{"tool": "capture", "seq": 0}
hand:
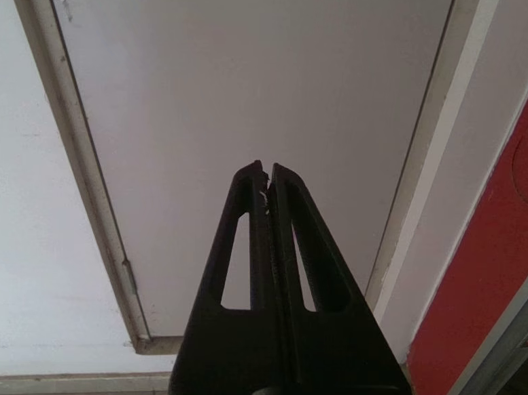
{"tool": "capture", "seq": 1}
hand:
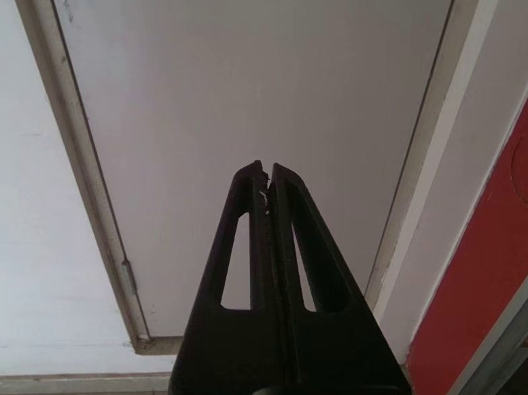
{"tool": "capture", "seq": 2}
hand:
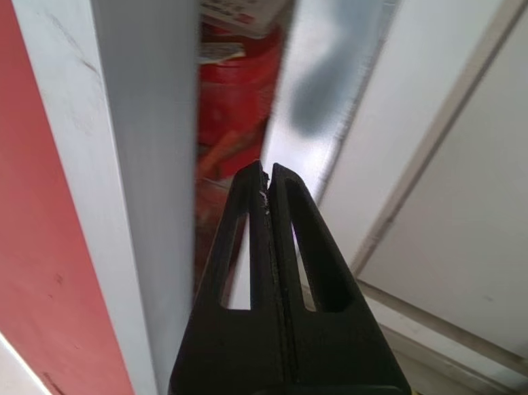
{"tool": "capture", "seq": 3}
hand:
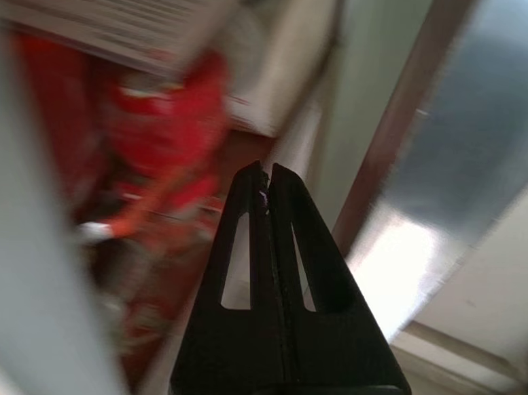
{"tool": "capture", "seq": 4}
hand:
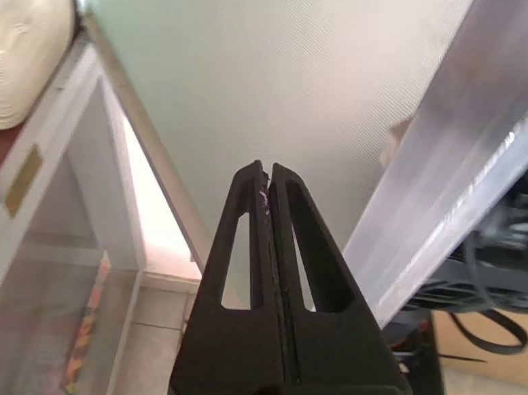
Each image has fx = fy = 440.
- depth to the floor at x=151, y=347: 1.321 metres
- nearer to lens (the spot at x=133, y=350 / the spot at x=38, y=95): the spot at x=38, y=95
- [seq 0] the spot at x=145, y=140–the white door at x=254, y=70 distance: 0.202 metres
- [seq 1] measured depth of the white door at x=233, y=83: 0.627 metres
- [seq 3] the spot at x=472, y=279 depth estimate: 1.085 metres
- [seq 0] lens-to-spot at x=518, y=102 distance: 0.647 metres
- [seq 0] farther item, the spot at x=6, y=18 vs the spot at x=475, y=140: the spot at x=475, y=140
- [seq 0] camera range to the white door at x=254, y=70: 0.616 metres
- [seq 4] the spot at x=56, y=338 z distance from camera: 0.679 metres
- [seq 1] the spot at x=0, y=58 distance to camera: 0.541 metres
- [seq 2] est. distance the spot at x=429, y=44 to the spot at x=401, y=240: 0.518 metres
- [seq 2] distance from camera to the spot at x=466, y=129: 0.849 metres
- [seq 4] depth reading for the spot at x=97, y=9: 0.644 metres
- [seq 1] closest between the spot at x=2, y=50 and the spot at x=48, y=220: the spot at x=2, y=50
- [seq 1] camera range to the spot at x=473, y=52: 0.605 metres
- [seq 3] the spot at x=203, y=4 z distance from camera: 0.287 metres
